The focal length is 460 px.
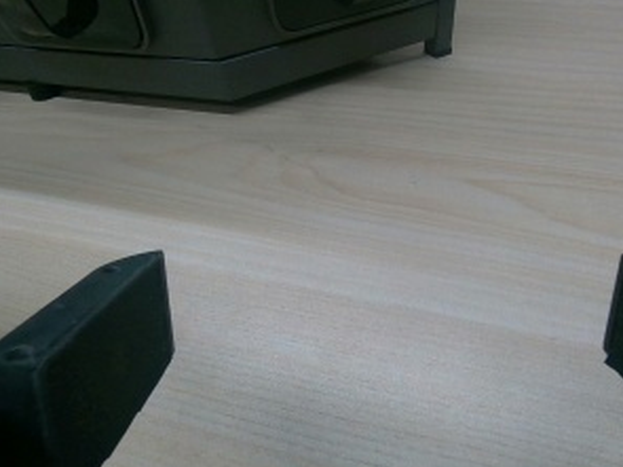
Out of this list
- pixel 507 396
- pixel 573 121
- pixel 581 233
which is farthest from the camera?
pixel 573 121

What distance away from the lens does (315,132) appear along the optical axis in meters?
0.124

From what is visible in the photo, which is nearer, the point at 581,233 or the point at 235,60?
the point at 581,233

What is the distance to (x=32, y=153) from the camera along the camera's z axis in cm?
13.1

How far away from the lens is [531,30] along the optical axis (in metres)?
0.164

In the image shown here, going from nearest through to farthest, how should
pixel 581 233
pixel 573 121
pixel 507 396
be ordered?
1. pixel 507 396
2. pixel 581 233
3. pixel 573 121

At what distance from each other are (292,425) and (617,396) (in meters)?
0.047

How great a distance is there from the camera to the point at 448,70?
145 millimetres

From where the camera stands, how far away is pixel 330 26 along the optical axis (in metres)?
0.130

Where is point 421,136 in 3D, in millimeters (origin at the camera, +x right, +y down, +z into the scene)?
(29, -25, 117)

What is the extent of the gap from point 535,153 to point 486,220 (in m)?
0.029

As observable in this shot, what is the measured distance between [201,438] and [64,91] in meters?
0.139

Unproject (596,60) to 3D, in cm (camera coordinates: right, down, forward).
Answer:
(9.2, -5.6, 14.2)

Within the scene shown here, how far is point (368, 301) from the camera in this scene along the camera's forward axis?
80 millimetres

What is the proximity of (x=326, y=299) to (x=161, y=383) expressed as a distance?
1.16 inches

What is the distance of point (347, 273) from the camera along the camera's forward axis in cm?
8.5

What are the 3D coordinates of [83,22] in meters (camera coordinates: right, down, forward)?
(-0.060, -0.056, 0.125)

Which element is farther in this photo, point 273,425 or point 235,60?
point 235,60

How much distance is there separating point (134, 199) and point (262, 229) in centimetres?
3.4

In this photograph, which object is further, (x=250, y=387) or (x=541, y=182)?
(x=541, y=182)

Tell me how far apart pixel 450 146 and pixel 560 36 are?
0.085m

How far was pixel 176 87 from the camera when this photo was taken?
0.441 ft

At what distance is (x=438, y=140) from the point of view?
115 millimetres
